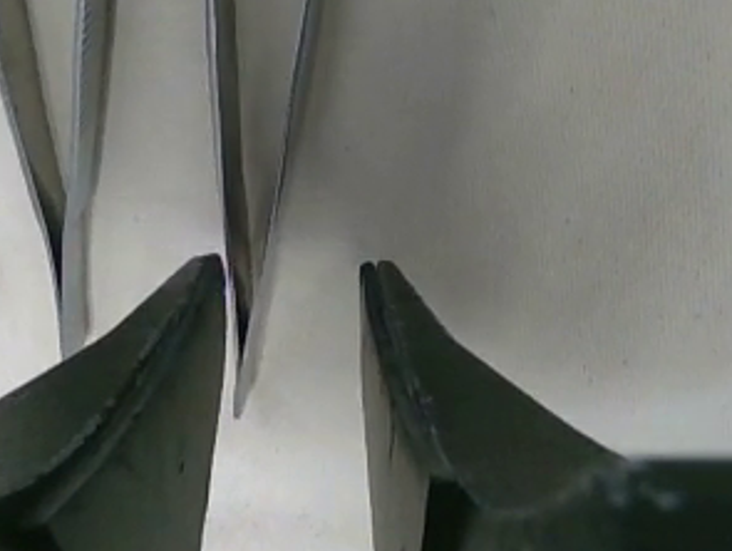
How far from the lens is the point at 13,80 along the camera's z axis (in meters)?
0.145

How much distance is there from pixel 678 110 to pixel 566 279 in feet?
0.115

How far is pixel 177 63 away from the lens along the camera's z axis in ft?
0.457

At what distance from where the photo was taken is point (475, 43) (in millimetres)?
128

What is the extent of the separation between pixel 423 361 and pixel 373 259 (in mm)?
58

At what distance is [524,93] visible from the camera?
0.435 feet

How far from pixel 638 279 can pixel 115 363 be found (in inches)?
3.36

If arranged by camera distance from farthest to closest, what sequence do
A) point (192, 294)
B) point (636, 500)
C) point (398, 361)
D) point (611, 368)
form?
point (611, 368) > point (192, 294) > point (398, 361) > point (636, 500)

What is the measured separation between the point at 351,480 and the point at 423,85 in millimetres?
98

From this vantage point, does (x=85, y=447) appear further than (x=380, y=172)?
No

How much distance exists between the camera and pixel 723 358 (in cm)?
16.1

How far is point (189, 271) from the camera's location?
135mm

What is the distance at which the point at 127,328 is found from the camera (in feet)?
0.366

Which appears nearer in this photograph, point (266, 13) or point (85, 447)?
point (85, 447)

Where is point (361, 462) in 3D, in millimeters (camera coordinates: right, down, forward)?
(-1, 37, 199)

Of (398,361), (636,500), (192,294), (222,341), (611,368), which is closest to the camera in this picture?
(636,500)

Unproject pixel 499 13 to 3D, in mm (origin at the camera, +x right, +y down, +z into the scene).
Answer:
(17, -34, 125)

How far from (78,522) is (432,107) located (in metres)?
0.086

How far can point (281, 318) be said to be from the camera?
6.85 inches

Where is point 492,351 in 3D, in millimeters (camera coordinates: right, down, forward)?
(21, 13, 169)

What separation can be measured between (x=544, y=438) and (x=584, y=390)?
9.2 centimetres

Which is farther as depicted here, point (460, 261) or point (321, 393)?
point (321, 393)

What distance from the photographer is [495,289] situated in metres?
0.159
